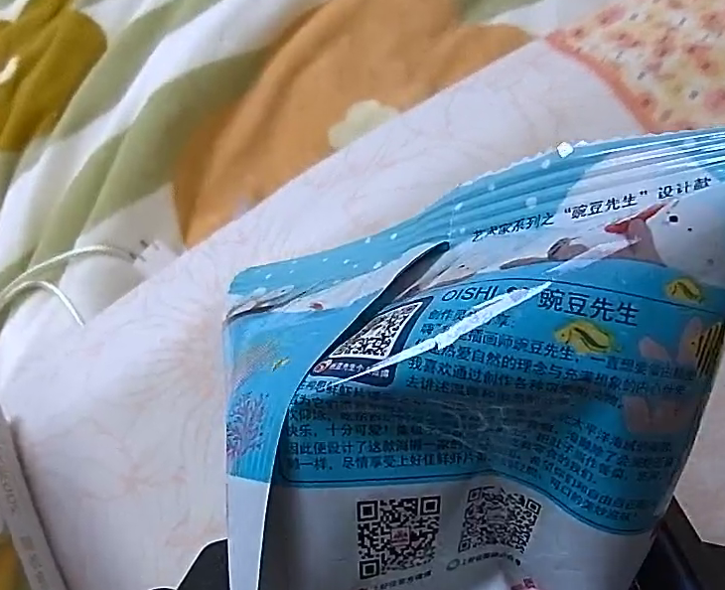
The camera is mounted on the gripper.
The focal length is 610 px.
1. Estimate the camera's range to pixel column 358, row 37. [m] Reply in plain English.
It's roughly 0.449 meters from the lens.
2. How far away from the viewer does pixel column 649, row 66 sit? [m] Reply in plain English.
Around 0.205 meters.
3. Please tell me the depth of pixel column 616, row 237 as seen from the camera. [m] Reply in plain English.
0.067 meters from the camera.
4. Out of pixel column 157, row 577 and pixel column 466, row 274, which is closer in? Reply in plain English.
Pixel column 466, row 274 is in front.
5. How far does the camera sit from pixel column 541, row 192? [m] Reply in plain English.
0.080 meters, roughly.
